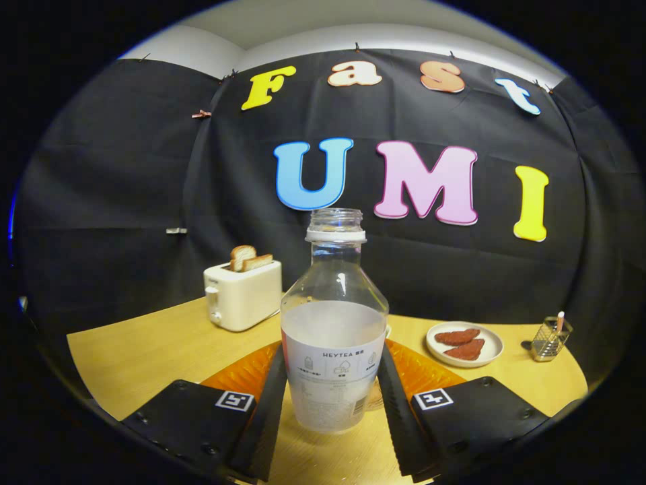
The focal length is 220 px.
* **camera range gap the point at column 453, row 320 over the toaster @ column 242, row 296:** 12.6 cm
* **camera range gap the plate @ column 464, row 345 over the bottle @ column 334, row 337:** 26.9 cm
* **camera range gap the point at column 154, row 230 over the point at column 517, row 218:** 40.1 cm
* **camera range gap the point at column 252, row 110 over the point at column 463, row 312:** 28.9 cm
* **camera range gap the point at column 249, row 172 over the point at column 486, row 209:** 34.4 cm
